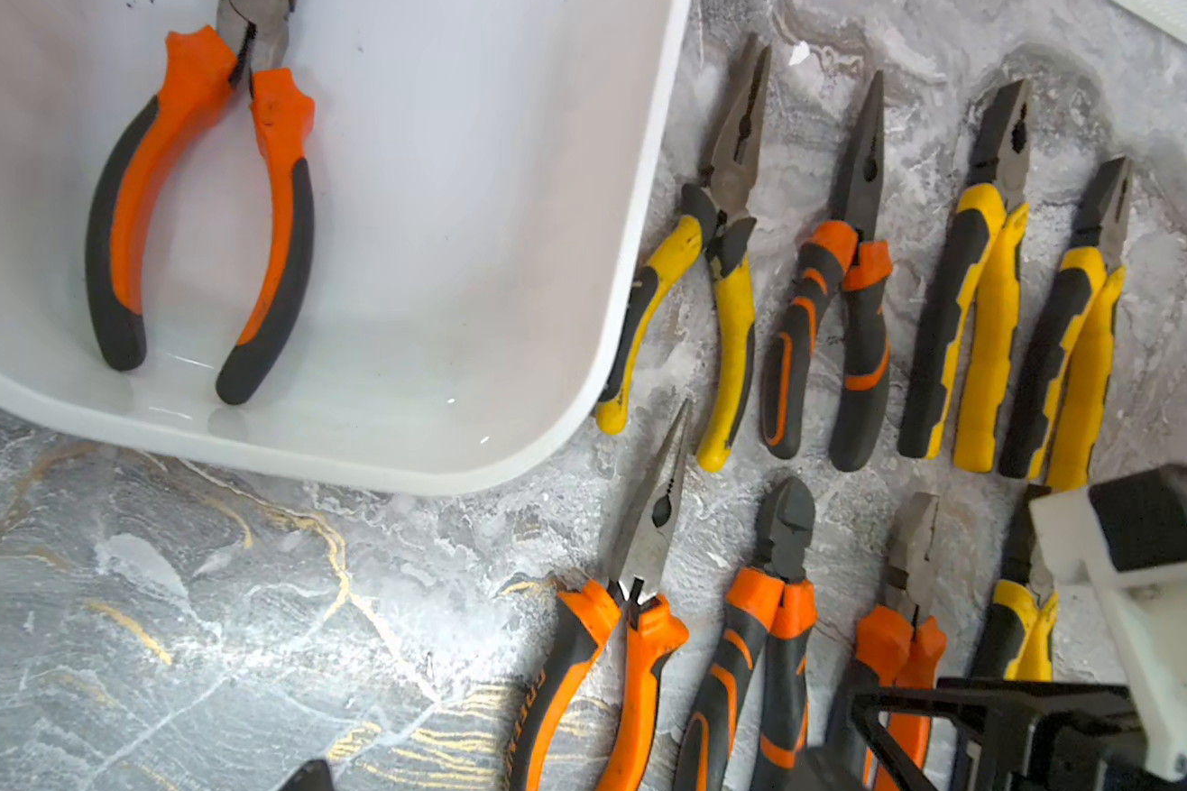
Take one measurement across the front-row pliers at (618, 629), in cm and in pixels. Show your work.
Real span ≈ 4.7 cm
Edges: (558, 610), (677, 649)
Span in pixels = √((677 - 558)² + (649 - 610)²) = 125 px
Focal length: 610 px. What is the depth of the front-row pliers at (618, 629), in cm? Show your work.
Distance from the camera = focal length · real span / span in pixels = 610 · 4.7 / 125 = 22.9 cm
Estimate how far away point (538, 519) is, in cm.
23.2
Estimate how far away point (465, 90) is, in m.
0.21
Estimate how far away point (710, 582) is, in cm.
26.2
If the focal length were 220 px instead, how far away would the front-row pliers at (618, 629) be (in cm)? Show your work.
Distance from the camera = focal length · real span / span in pixels = 220 · 4.7 / 125 = 8.3 cm
